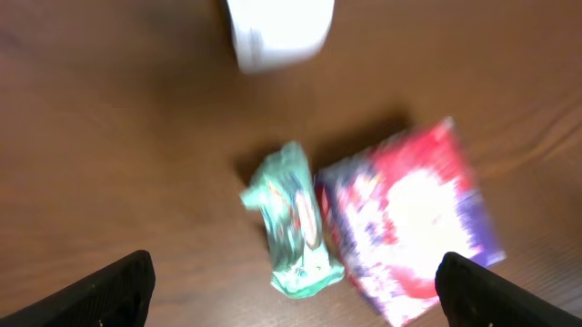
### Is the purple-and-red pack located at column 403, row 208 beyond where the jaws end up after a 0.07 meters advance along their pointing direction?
Yes

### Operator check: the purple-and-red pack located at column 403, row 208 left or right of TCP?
right

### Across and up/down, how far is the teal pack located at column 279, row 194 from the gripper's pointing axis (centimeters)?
0.9 left / 4.5 down

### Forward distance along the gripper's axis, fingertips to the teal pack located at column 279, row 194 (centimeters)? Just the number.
11.6

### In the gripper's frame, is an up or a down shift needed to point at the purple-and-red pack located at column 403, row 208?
down

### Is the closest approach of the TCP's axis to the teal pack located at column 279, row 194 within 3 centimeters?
No

